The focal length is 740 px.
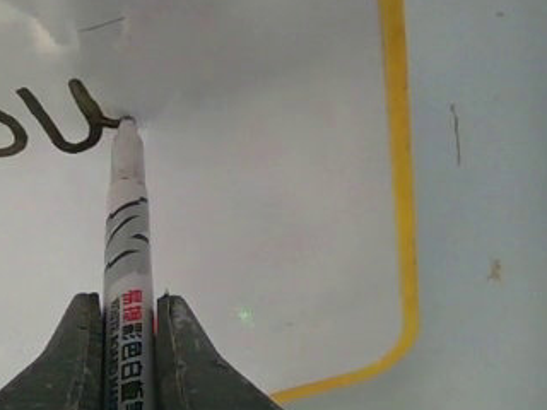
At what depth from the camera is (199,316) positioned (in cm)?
24.1

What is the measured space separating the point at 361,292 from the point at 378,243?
0.071 feet

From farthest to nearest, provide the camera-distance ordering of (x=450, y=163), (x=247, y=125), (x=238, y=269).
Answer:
(x=450, y=163)
(x=238, y=269)
(x=247, y=125)

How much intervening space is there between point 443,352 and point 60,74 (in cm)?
20.5

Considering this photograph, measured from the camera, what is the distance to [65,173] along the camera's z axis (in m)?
0.193

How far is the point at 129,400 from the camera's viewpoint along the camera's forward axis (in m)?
0.098

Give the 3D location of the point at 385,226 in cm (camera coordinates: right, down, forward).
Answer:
(3.3, 0.7, 23.5)

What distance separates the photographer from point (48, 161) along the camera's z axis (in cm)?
18.9

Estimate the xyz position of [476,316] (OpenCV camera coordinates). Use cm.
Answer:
(8.0, 4.6, 31.6)

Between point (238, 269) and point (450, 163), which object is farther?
point (450, 163)

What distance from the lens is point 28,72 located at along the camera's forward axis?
172mm

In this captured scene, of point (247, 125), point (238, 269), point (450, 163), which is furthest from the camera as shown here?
point (450, 163)

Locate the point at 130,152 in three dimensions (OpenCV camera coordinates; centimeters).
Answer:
(-3.5, -1.3, 17.4)

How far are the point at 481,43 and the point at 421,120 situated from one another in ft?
0.134

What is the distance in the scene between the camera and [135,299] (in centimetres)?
12.9

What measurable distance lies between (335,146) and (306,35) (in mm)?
36

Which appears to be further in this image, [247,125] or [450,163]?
[450,163]

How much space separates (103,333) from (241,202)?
0.342 ft

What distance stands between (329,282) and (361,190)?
3.8 centimetres

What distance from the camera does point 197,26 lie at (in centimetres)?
17.7

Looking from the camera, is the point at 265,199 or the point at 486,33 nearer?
the point at 265,199

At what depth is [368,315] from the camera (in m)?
0.261

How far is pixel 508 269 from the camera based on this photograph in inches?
12.54
